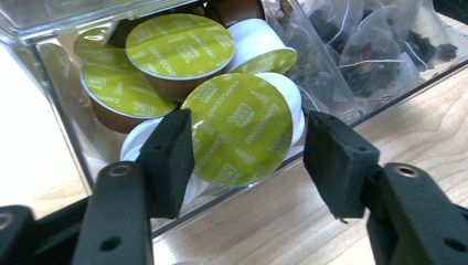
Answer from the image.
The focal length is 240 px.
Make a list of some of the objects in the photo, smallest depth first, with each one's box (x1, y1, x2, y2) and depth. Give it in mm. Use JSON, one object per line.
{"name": "mesh tea bag", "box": [339, 7, 402, 98], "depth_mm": 146}
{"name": "clear plastic organizer box", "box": [0, 0, 468, 216], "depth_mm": 151}
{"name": "mesh tea bag", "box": [304, 0, 364, 53], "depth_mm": 179}
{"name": "mesh tea bag", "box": [404, 0, 468, 72], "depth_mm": 179}

